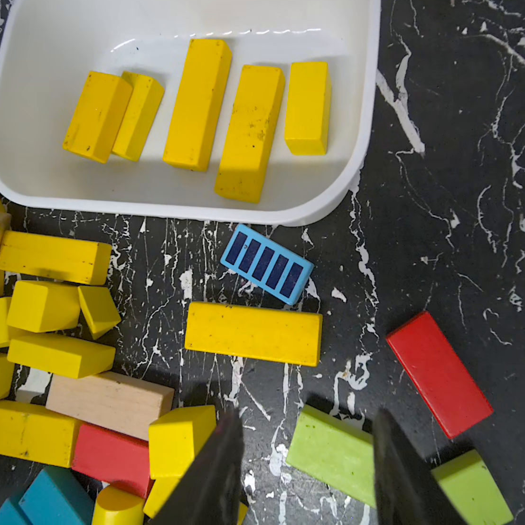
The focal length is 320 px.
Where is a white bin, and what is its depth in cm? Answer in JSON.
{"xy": [29, 103], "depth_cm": 22.3}
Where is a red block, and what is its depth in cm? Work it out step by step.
Location: (439, 374)
Edges: (417, 388), (460, 360)
Span in the image = √((460 − 417)² + (388 − 360)²) = 51 px
Physical span ≈ 2.9 cm
Distance from the camera = focal length × physical span ÷ span in the image = 320 × 2.9 ÷ 51 = 18.2 cm
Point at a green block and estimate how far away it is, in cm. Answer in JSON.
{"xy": [330, 448], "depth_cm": 18.9}
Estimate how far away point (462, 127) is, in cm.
21.3
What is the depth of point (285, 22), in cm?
23.5
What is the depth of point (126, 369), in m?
0.236
